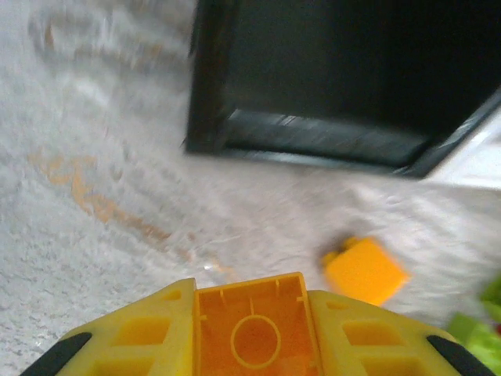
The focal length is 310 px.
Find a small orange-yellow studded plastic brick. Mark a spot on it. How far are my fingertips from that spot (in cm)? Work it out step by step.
Where the fingertips would meet: at (258, 304), depth ≈ 9.3 cm
Small orange-yellow studded plastic brick: at (364, 274), depth ≈ 15.6 cm
Ahead = object depth - fingertip depth = 15.6 - 9.3 = 6.3 cm
Right of the fingertips ≈ 5.5 cm
Down from the fingertips ≈ 0.9 cm
Total distance = sqrt(ahead^2 + right^2 + down^2) = sqrt(6.3^2 + 5.5^2 + 0.9^2) = 8.4 cm
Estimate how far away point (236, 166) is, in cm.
16.0
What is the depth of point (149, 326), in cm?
6.9
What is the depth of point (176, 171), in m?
0.152
